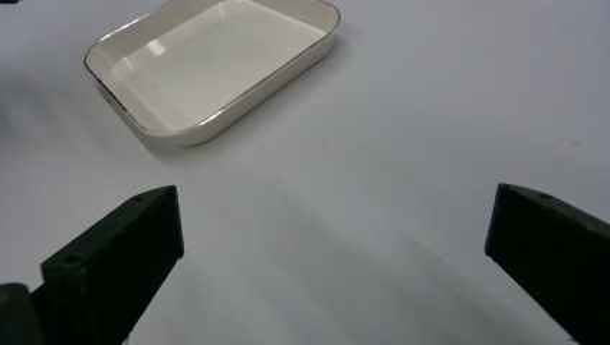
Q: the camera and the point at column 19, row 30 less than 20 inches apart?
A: Yes
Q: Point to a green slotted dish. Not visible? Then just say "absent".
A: absent
